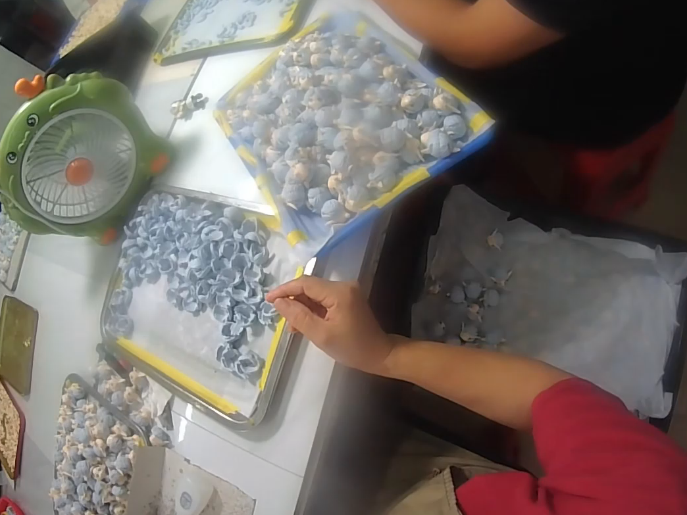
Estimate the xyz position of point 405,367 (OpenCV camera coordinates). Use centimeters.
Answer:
(5.9, 10.5, 37.1)

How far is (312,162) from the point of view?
45.2 centimetres

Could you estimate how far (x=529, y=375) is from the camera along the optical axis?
14.25 inches

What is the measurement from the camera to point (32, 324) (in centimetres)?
73.4

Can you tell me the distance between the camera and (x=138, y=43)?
0.713 metres

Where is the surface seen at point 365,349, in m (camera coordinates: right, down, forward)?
(0.020, 0.085, 0.368)

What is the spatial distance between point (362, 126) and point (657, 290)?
51.8 cm

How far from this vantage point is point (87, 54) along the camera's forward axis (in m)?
0.706

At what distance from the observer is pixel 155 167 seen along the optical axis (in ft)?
1.965

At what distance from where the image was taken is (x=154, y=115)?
2.252ft

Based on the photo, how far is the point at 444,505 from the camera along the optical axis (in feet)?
0.915

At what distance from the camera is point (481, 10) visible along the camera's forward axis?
393 millimetres

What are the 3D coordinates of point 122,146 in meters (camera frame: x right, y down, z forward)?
(-0.384, -0.201, 0.611)

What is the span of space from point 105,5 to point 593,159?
1.374 meters
